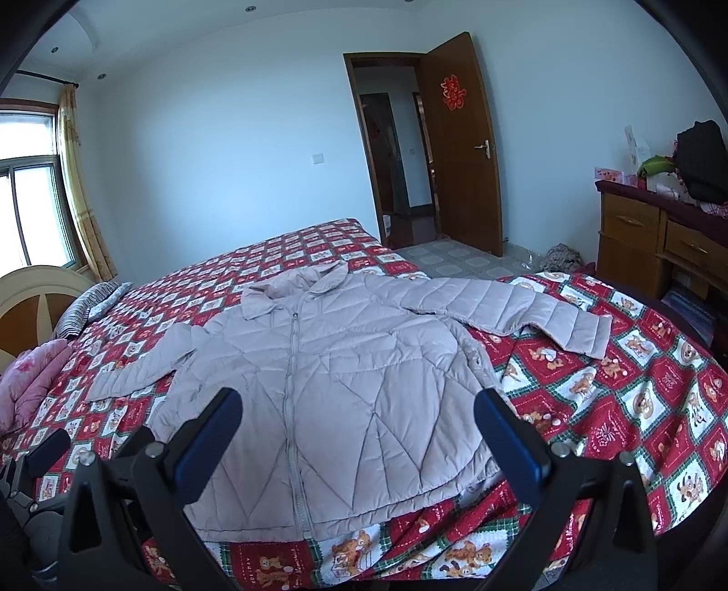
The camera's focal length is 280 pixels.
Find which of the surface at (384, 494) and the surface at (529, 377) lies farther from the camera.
The surface at (529, 377)
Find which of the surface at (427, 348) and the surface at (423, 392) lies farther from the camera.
The surface at (427, 348)
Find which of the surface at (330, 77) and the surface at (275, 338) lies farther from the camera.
The surface at (330, 77)
